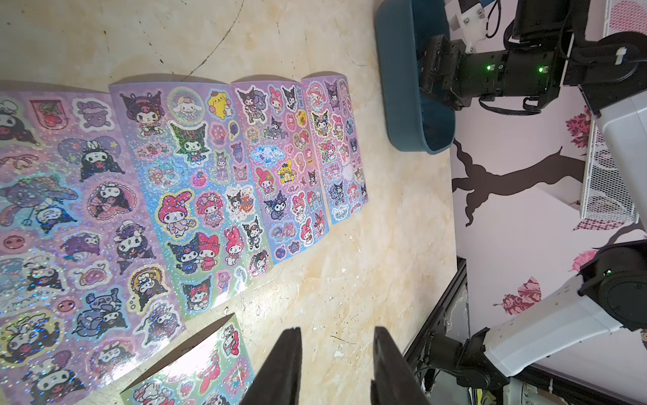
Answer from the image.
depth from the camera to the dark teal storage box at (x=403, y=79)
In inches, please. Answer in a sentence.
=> The camera sees the dark teal storage box at (x=403, y=79) at a depth of 14.4 inches.
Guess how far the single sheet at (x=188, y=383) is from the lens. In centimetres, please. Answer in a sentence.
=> From the viewpoint of this photo, the single sheet at (x=188, y=383) is 20.8 centimetres away.
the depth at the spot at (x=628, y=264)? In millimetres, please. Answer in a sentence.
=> The spot at (x=628, y=264) has a depth from the camera of 308 millimetres.
